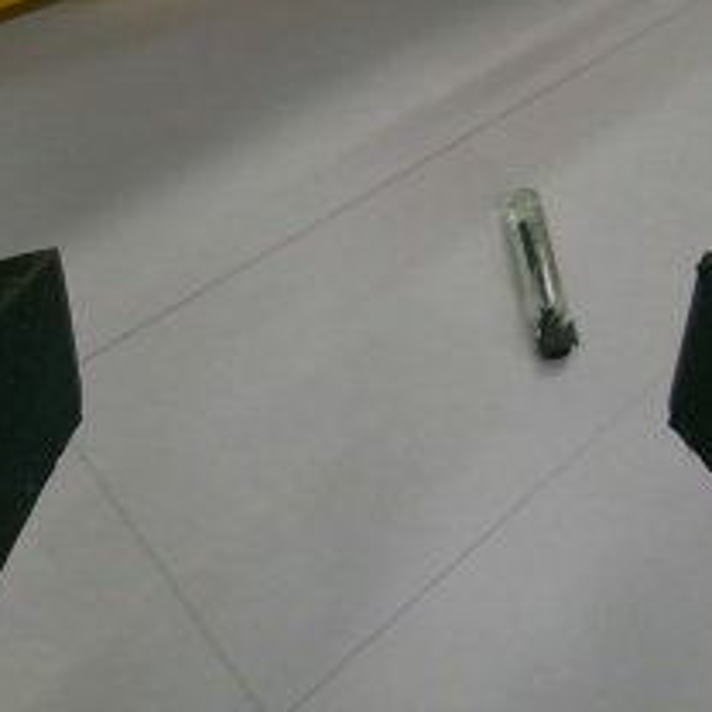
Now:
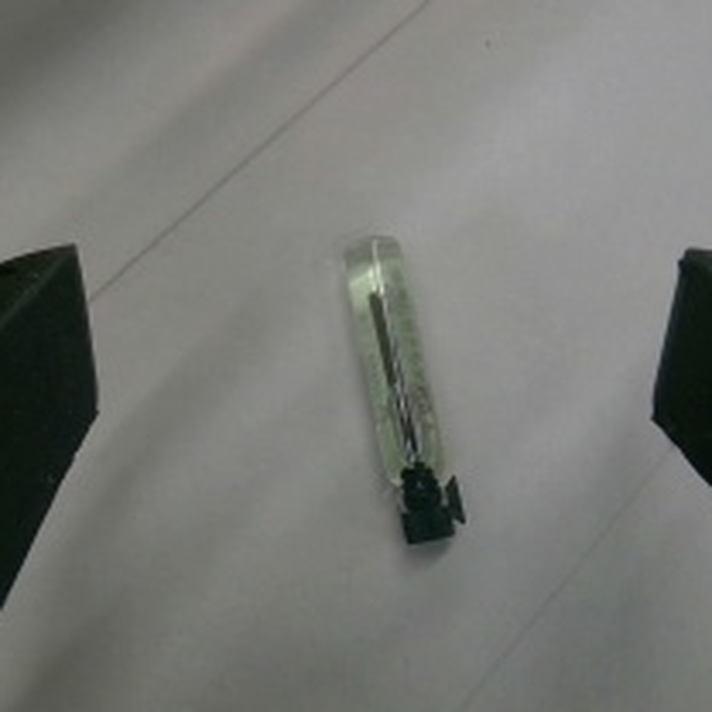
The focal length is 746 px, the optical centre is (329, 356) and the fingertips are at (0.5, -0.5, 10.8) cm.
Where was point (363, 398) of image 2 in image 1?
[513, 280]
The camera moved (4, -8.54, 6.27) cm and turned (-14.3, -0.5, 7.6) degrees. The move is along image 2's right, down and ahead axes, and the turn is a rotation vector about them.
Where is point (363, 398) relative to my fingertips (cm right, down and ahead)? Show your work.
In image 1: (513, 280)
Lens distortion: small
Without the rotation = (513, 280) rotated by (14.3, 0.5, -7.6) degrees = (507, 56)
Shift in y = 56 - 398 = -342 px
Pixels from centre = 56 - 356 = -300 px
Depth = (focal length * move down - pixels from centre * move ahead) / shift = (746 * (-8.54) - (-300) * 6.27) / (-342) = (-6370.84 - (-1881)) / (-342) = -4489.84 / (-342) = 13.1 cm
Right of the camera = (x - centre x) * depth / focal length = (363 - 329) * 13.1 / 746 = 0.6 cm
Down from the camera = (y - centre y) * depth / focal length = (398 - 356) * 13.1 / 746 = 0.7 cm
Offset = (right, down, depth) - fingertips = (0.6, 0.7, 13.1) - (0.5, -0.5, 10.8) = (0.1, 1.2, 2.3) cm
Between the fingers? no
